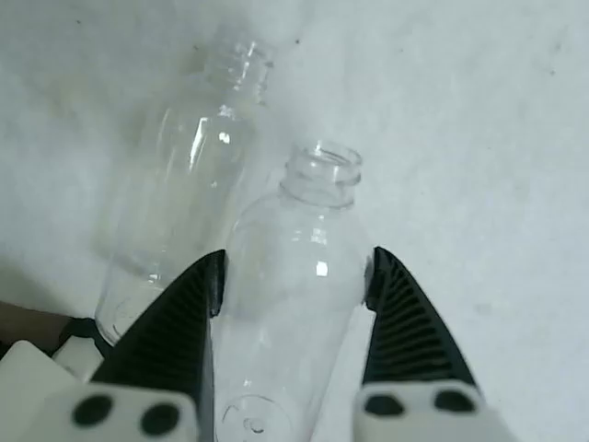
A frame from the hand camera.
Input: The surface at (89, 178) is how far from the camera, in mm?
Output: roughly 167 millimetres
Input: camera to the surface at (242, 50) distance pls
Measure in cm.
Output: roughly 15.2 centimetres
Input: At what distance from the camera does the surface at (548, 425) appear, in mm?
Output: roughly 241 millimetres
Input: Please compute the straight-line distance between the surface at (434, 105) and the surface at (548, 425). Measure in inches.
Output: roughly 8.0 inches
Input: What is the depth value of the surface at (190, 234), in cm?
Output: roughly 17.9 centimetres
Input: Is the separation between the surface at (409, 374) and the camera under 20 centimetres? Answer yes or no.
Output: yes
